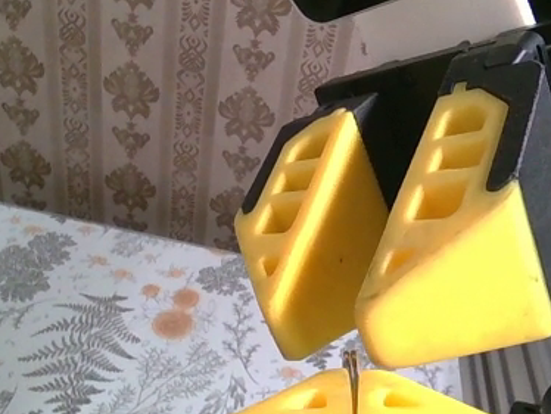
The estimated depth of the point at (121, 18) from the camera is sixty-six centimetres.
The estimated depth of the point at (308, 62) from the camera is sixty-four centimetres.
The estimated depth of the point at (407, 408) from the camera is eight centimetres.
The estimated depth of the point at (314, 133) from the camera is fifteen centimetres.
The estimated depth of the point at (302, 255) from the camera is thirteen centimetres.
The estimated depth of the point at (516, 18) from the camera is fifteen centimetres.
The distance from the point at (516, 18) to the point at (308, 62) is fifty centimetres.
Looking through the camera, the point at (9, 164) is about eighty centimetres away.
